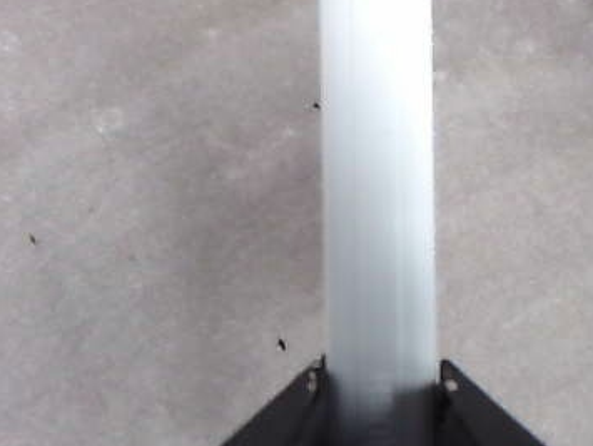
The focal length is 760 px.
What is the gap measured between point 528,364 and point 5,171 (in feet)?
0.853

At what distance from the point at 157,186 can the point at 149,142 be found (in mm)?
24

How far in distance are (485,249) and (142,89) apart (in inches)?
7.37

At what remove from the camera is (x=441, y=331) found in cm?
33.7

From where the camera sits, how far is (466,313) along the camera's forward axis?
1.111 feet

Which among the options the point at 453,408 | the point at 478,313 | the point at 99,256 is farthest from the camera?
the point at 99,256

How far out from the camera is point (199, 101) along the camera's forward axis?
38.7 cm

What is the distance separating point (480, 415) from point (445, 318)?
23.8 centimetres

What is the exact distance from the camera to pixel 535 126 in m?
0.372

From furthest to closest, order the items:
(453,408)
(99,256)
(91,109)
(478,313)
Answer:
(91,109), (99,256), (478,313), (453,408)

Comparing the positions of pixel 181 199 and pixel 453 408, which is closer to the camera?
pixel 453 408

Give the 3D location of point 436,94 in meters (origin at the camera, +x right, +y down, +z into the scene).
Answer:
(0.071, -0.066, 0.381)

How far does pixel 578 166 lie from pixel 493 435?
0.959 ft

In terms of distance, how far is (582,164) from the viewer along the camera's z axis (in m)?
0.363

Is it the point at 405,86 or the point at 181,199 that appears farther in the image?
the point at 181,199

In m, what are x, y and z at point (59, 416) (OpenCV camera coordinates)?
(-0.099, 0.082, 0.334)

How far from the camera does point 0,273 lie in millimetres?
360

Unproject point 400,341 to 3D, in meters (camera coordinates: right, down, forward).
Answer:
(0.016, 0.018, 0.113)

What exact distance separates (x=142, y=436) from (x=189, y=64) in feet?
0.603

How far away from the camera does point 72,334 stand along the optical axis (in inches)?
13.65

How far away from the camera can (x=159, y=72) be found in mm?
395

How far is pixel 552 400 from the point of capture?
32.2cm
